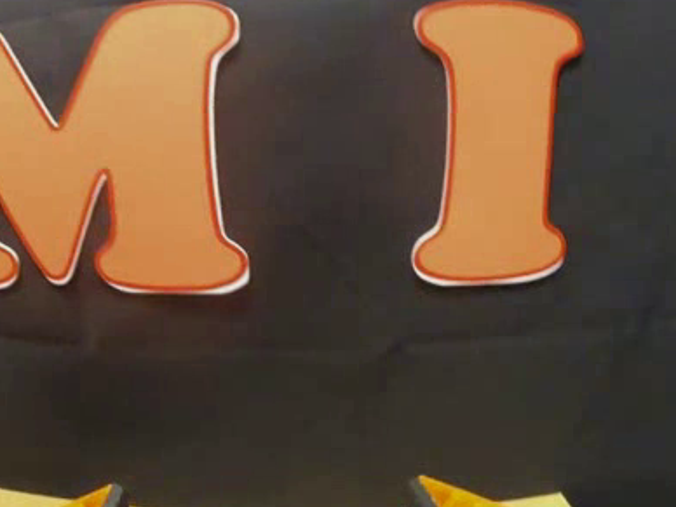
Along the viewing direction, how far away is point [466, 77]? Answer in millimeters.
473
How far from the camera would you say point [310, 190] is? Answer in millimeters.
499
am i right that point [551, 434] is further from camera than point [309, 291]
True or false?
true
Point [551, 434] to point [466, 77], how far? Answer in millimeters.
488
